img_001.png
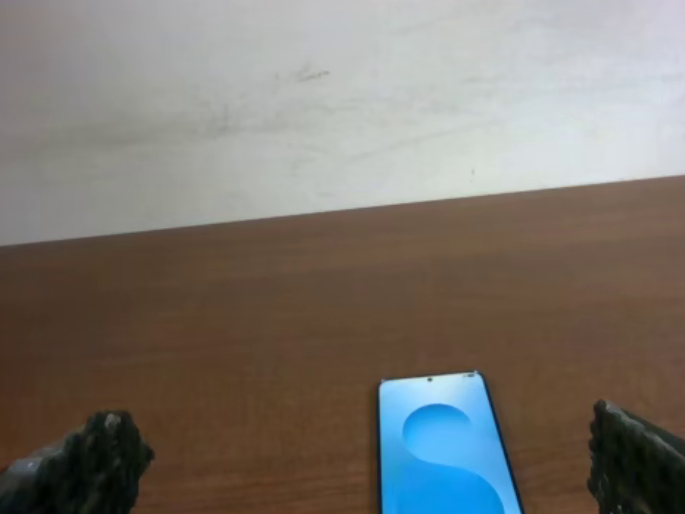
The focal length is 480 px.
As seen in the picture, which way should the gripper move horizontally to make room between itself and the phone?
left
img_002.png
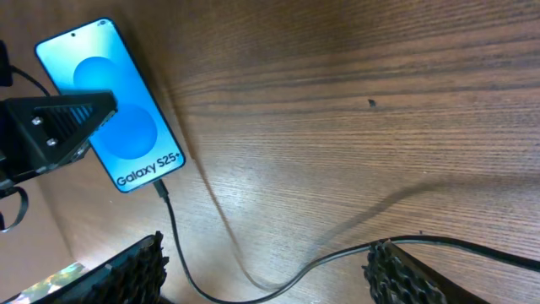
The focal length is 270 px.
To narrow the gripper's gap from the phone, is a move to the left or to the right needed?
left
